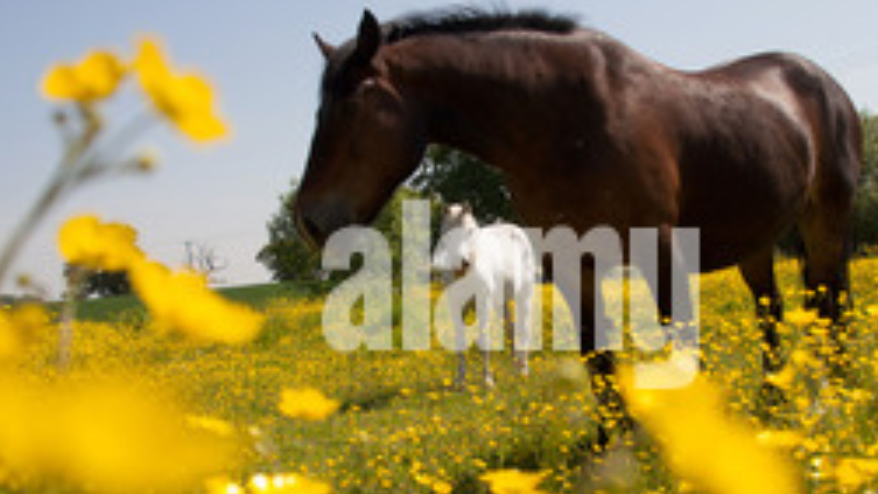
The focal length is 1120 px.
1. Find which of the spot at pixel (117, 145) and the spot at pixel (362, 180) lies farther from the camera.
the spot at pixel (362, 180)
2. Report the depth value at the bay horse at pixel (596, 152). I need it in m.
3.79m
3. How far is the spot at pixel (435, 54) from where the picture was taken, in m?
3.76m
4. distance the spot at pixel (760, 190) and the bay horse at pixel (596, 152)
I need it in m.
0.98m
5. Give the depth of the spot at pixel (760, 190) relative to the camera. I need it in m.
4.46m
